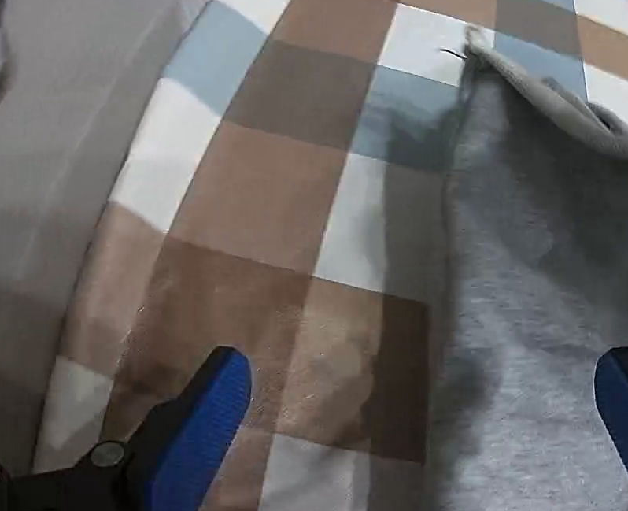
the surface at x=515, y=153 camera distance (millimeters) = 148
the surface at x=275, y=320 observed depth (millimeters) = 156
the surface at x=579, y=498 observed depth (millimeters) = 113
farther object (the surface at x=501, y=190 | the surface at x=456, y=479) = surface at x=501, y=190
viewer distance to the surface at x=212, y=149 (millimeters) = 179
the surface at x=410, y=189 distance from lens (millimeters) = 178
